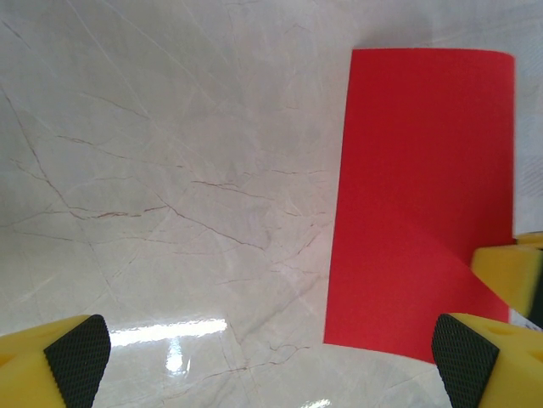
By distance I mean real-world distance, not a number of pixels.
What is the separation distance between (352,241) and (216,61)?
5.31 inches

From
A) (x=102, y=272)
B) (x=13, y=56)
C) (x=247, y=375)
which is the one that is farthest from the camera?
(x=247, y=375)

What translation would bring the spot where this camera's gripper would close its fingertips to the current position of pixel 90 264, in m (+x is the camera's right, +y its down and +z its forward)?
(-0.068, -0.013, 0.032)

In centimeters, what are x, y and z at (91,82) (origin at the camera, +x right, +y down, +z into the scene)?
(-6.2, -4.3, 11.7)

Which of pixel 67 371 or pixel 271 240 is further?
pixel 271 240

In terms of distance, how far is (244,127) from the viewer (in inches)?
6.32

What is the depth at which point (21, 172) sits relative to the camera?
108mm

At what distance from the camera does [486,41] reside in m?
0.33

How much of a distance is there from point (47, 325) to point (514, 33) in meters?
0.49

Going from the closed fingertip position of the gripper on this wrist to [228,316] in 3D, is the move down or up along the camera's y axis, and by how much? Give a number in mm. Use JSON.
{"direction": "down", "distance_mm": 22}

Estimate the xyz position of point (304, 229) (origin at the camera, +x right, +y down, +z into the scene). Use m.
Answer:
(0.022, 0.015, 0.197)

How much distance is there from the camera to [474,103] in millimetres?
191

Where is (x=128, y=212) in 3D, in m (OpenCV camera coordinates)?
(-0.055, 0.003, 0.132)

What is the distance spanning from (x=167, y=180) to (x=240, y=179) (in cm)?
3.7

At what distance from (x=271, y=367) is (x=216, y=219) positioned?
0.10 m

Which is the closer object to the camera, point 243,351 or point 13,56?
point 13,56

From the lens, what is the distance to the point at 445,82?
7.66 inches

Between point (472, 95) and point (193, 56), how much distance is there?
15.8 cm

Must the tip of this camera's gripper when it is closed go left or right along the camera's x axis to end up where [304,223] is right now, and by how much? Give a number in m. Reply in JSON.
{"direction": "right", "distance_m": 0.021}

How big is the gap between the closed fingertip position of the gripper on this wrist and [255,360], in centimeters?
10.9

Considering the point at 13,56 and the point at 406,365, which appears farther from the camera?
the point at 406,365

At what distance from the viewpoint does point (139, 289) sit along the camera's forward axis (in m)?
0.14

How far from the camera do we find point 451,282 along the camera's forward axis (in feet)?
0.65

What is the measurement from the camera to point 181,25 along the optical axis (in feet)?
0.44

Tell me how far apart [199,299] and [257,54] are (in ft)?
0.39

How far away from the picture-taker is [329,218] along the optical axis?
0.21 metres

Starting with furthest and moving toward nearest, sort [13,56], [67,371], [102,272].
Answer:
[102,272], [13,56], [67,371]
